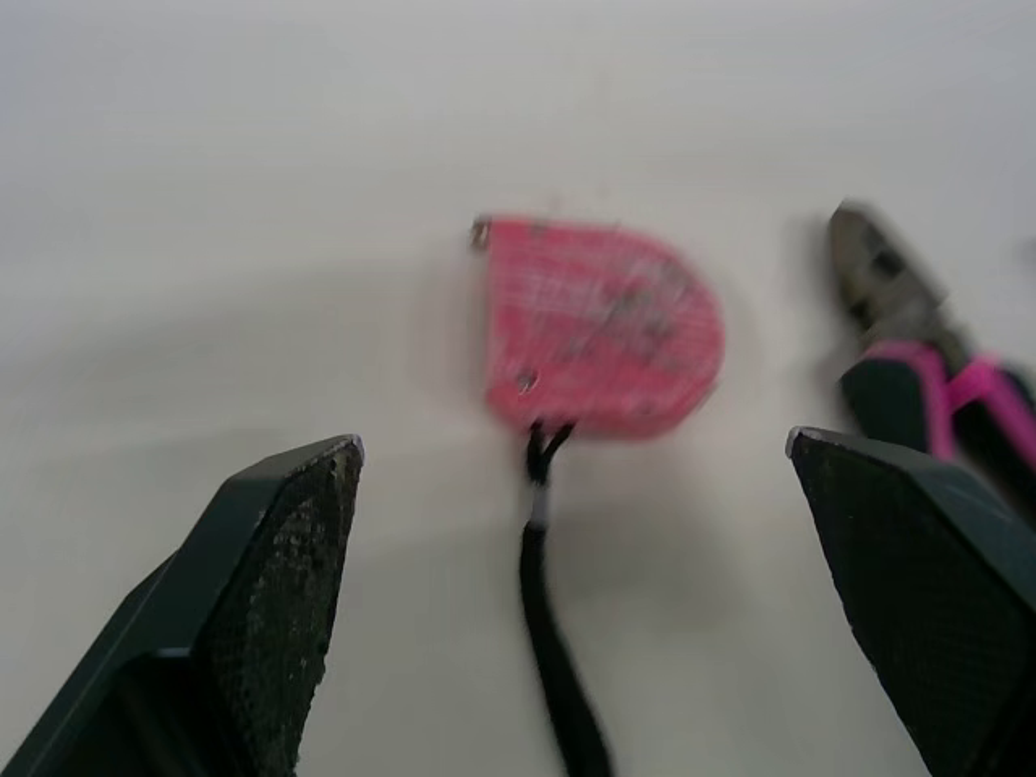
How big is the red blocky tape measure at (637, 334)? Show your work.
Real span ≈ 5.5 cm
Opposite edges: (489, 320), (722, 342)
Span in pixels = √((722 - 489)² + (342 - 320)²) = 234 px
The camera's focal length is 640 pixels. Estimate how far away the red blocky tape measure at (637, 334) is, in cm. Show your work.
Depth = focal length × real span / span in pixels = 640 × 5.5 / 234 = 15.0 cm
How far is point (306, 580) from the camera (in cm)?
7.7
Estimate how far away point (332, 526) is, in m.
0.09
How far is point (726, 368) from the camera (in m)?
0.15
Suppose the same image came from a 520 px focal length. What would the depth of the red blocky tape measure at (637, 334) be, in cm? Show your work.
Depth = focal length × real span / span in pixels = 520 × 5.5 / 234 = 12.2 cm
